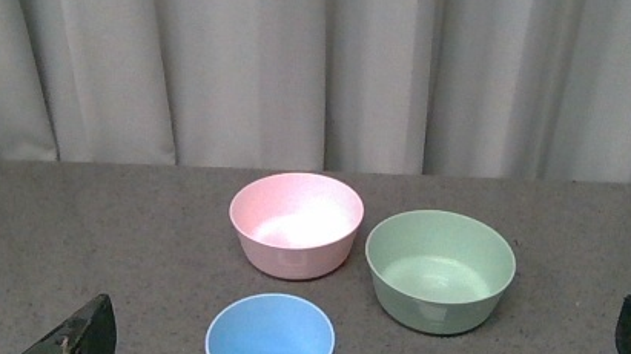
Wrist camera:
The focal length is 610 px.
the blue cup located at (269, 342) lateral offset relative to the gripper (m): left: 0.032
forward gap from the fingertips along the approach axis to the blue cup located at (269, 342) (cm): 22.6
